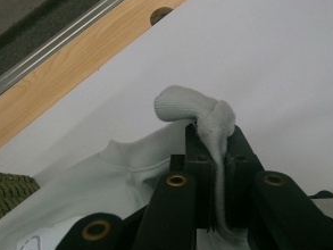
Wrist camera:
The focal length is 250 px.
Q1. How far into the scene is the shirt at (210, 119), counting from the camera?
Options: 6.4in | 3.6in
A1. 3.6in

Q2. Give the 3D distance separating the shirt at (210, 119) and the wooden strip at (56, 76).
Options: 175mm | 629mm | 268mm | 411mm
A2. 411mm

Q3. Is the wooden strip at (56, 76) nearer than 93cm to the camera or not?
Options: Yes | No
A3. Yes

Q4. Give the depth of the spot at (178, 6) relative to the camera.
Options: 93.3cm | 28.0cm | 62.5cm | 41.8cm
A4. 41.8cm

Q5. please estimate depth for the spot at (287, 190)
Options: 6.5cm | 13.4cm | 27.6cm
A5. 6.5cm

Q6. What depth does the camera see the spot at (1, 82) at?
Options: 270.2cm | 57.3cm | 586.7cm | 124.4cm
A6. 124.4cm

